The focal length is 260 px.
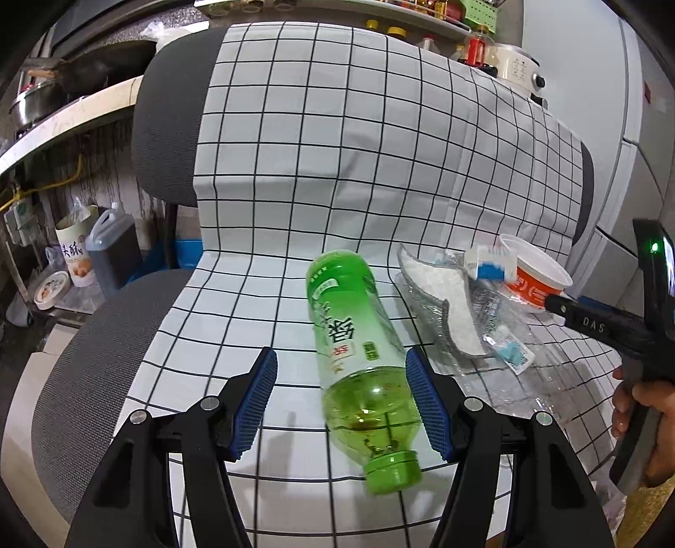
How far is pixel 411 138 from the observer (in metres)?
0.28

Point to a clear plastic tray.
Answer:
[443,304]

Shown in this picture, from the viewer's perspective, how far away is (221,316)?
246 mm

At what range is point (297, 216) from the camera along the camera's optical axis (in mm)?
313

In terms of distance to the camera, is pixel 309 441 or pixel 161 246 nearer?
pixel 309 441

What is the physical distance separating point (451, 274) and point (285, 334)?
0.17 meters

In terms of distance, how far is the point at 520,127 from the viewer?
0.953 feet

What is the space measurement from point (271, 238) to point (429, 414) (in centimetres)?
29.6

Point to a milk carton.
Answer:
(489,263)

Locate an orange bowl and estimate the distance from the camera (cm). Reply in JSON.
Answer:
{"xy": [536, 282], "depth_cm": 28.1}

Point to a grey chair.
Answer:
(85, 366)

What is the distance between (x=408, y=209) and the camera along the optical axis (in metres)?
0.33

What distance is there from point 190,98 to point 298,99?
13.5 centimetres

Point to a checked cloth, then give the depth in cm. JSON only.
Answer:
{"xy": [337, 139], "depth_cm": 26.6}

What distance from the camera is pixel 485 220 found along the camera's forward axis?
0.36 meters

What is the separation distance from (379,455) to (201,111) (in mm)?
364

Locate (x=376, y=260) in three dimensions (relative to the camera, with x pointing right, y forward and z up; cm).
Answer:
(5.2, 36.6, 3.6)

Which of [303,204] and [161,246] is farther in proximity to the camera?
[161,246]

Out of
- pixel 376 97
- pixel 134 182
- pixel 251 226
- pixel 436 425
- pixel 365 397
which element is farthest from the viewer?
pixel 134 182

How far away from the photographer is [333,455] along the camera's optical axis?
0.15m

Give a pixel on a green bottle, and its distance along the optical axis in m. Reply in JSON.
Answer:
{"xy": [359, 358], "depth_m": 0.149}

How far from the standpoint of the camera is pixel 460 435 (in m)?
0.06

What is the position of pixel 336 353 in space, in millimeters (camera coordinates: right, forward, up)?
(-2, 159, -42)
